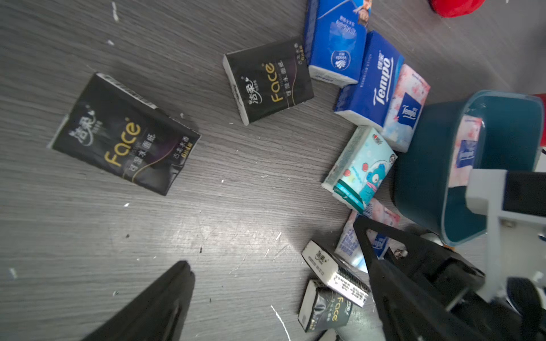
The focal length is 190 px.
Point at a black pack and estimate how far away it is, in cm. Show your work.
Pixel: (116, 131)
Edge pixels: (107, 170), (147, 101)
Apparent size = sqrt((147 - 107)^2 + (170 - 101)^2) = 80 px
Actual size ≈ 4.5 cm
Distance from the camera = focal length * actual size / apparent size = 190 * 4.5 / 80 = 10.7 cm
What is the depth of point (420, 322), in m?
0.067
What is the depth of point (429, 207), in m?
0.208
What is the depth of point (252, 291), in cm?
19.2
